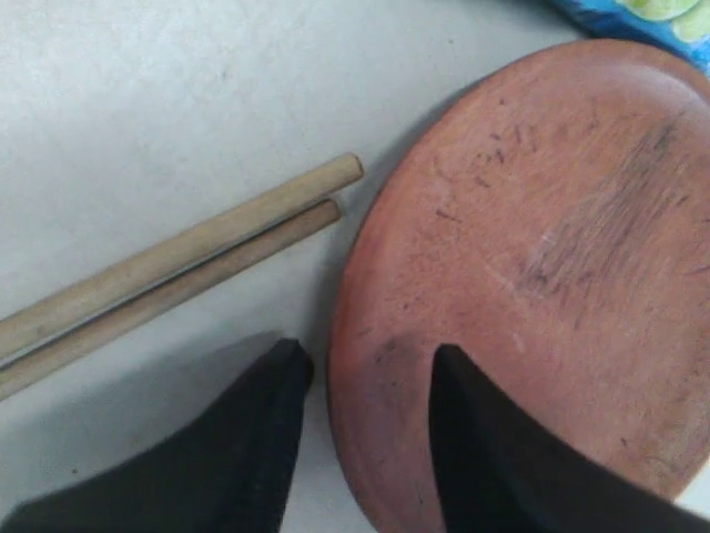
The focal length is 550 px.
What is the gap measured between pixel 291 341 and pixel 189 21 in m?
0.073

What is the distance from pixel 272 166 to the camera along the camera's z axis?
4.95 inches

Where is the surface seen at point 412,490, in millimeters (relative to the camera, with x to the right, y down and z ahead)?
(14, 61, 137)

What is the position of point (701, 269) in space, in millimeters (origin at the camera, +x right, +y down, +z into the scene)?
(103, 7, 164)

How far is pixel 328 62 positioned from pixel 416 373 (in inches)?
3.03

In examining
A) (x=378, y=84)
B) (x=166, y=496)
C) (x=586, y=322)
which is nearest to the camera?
(x=166, y=496)

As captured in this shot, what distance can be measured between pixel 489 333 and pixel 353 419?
0.138 feet

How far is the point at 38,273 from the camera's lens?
0.367ft

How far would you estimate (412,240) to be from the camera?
12.8 cm

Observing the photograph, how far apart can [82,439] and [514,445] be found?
0.307 ft

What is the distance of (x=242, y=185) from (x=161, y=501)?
77 millimetres

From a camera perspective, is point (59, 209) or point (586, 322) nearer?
point (59, 209)

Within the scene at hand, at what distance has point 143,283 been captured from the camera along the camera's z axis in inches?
4.64

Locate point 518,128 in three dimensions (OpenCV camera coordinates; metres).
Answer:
(0.040, -0.028, 0.134)

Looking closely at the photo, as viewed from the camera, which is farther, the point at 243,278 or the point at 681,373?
the point at 681,373

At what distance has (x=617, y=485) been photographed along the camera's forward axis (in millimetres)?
68

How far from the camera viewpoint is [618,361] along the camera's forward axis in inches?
6.33

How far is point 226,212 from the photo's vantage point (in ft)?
0.402

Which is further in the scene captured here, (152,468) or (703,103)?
(703,103)

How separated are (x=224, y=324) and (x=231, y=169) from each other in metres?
0.036

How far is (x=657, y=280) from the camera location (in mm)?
160

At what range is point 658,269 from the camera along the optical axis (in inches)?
6.29

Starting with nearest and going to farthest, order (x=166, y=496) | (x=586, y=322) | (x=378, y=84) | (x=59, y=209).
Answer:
(x=166, y=496), (x=59, y=209), (x=378, y=84), (x=586, y=322)
